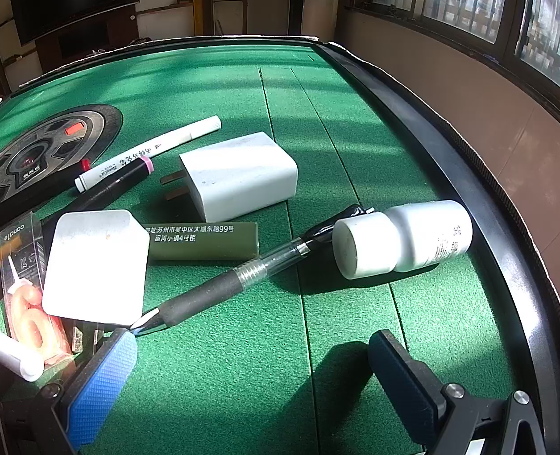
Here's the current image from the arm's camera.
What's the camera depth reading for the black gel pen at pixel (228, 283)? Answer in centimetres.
12 cm, roughly.
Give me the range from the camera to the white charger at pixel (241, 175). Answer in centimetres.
The white charger at pixel (241, 175) sits about 14 cm away.
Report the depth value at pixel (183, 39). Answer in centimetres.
Close to 49 cm.
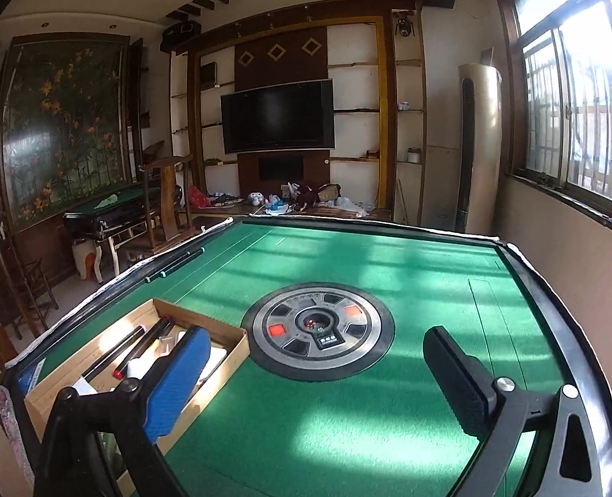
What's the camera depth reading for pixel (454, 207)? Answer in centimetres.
206 cm, roughly.
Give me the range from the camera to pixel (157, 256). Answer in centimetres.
Pixel (157, 256) sits about 63 cm away.
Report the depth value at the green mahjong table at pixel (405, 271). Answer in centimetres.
Close to 53 cm.
